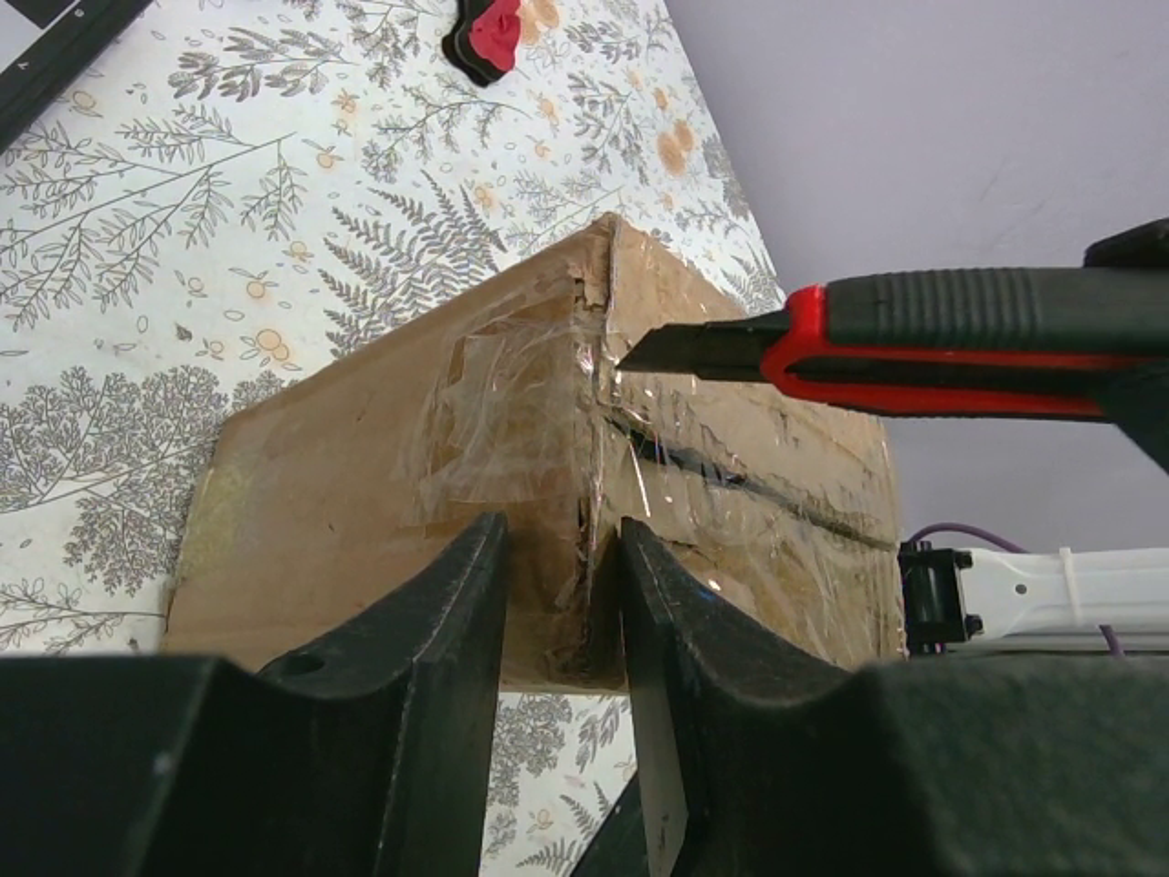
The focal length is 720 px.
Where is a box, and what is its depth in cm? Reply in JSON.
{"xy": [494, 402], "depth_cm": 16.3}
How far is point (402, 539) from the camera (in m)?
0.170
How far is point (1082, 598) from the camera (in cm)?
47.4
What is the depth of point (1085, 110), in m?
0.585
